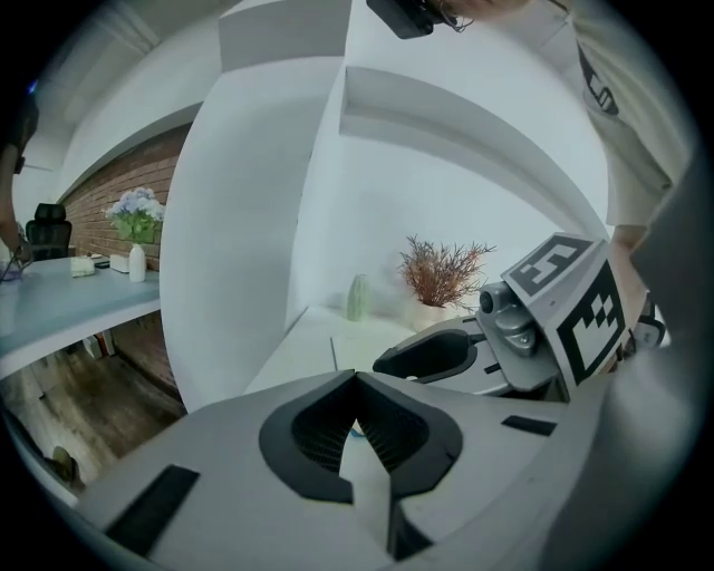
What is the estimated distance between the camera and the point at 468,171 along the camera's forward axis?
0.465 meters

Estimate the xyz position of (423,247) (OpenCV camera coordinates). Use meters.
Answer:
(0.206, -0.122, 0.500)

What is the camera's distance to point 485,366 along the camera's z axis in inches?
3.56

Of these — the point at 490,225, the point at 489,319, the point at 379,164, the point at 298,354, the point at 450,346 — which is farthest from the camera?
the point at 490,225

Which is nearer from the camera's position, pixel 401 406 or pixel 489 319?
pixel 401 406

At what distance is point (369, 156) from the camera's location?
1.464 ft

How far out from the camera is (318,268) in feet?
1.610

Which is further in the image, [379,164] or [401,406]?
[379,164]

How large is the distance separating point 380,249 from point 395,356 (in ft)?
1.258

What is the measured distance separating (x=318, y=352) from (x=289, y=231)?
0.739ft

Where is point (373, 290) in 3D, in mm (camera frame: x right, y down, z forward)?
(49, 14, 513)

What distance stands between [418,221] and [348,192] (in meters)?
0.231

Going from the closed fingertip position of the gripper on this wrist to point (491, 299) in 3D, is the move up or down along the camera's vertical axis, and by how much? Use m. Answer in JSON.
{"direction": "up", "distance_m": 0.043}

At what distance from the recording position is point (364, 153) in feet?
1.455

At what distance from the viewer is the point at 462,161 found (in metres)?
0.458

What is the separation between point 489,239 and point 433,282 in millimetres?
346

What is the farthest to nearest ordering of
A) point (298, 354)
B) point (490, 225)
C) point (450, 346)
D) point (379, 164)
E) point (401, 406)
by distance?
1. point (490, 225)
2. point (379, 164)
3. point (298, 354)
4. point (450, 346)
5. point (401, 406)

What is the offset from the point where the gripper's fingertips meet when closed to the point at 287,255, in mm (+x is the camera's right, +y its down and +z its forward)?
(-141, -111, 196)

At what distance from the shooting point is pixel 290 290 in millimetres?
323

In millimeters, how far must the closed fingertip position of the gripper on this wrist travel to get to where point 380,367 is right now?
57

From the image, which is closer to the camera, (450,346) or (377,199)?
(450,346)

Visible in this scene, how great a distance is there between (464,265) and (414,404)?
416 mm

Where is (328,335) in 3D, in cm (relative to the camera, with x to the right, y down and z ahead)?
(-5.9, 10.1, 33.6)

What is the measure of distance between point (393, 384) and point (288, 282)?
0.952 ft

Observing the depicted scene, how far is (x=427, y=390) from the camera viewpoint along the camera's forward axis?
74 mm

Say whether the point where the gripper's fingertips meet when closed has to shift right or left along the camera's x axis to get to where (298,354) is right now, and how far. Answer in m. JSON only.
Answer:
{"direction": "left", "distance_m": 0.101}

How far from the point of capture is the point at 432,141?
0.443 m
